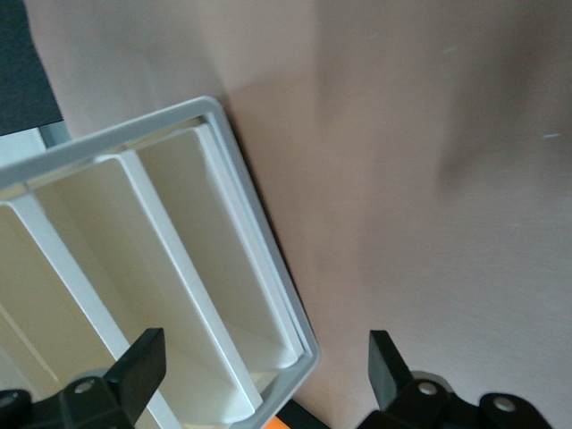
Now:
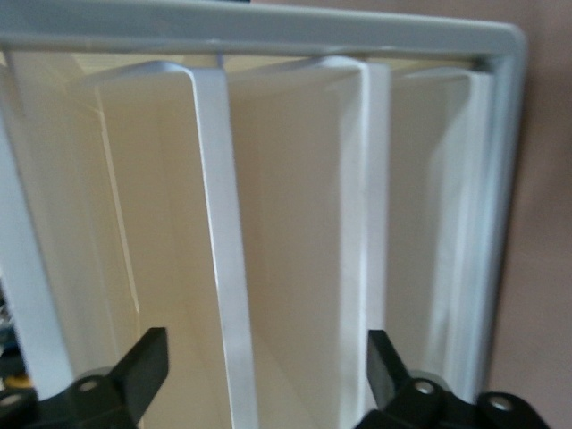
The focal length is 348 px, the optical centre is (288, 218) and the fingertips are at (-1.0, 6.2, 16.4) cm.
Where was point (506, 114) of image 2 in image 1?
[225, 141]
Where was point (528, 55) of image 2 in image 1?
[222, 107]
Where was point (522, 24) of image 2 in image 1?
[213, 92]
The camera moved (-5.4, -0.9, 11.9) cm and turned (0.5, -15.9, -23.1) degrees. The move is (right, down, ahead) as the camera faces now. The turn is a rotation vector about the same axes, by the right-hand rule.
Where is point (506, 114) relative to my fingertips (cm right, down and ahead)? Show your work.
In image 1: (225, 141)
Lens distortion: small
With the camera's turn undone = (225, 141) rotated by (-0.5, 15.9, 23.1) degrees = (354, 145)
Shift in x = 354 - 506 = -152 px
Pixels from centre = 354 - 288 = 66 px
Depth = (focal length * move right - pixels from centre * move ahead) / shift = (348 * (-5.4) - 66 * 11.9) / (-152) = (-1879.2 - 785.4) / (-152) = -2664.6 / (-152) = 17.5 cm
Right of the camera ~ 11.1 cm
Down from the camera ~ -5.3 cm
Offset = (right, down, depth) - fingertips = (11.1, -5.3, 17.5) - (-1.0, 6.2, 16.4) = (12.1, -11.5, 1.1) cm
Between the fingers? no
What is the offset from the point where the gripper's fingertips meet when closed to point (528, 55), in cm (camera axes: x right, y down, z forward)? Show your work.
In image 1: (222, 107)
Lens distortion: small
With the camera's turn undone = (222, 107) rotated by (-0.5, 15.9, 23.1) degrees = (365, 112)
Shift in x = 365 - 528 = -163 px
Pixels from centre = 365 - 288 = 77 px
Depth = (focal length * move right - pixels from centre * move ahead) / shift = (348 * (-5.4) - 77 * 11.9) / (-163) = (-1879.2 - 916.3) / (-163) = -2795.5 / (-163) = 17.2 cm
Right of the camera = (x - centre x) * depth / focal length = (528 - 288) * 17.2 / 348 = 11.9 cm
Down from the camera = (y - centre y) * depth / focal length = (55 - 218) * 17.2 / 348 = -8.1 cm
Offset = (right, down, depth) - fingertips = (11.9, -8.1, 17.2) - (-1.0, 6.2, 16.4) = (12.9, -14.3, 0.8) cm
Between the fingers? no
